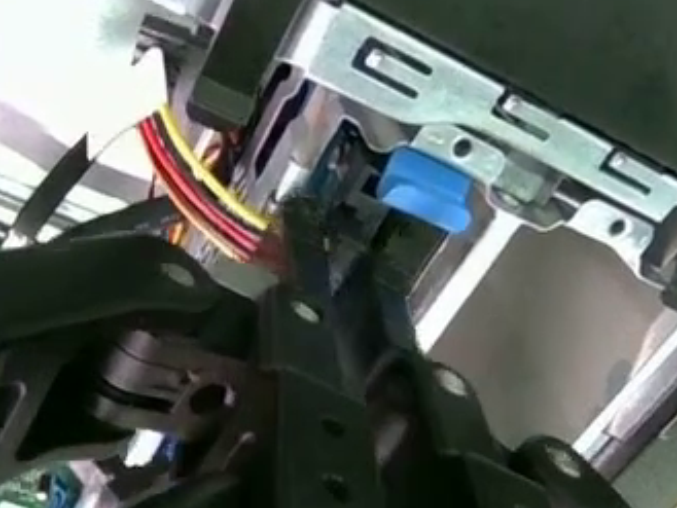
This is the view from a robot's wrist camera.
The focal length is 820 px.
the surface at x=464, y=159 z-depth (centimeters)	14.6
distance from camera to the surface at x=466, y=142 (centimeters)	14.7
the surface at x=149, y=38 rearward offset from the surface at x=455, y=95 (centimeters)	3.7
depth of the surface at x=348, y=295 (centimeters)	14.8
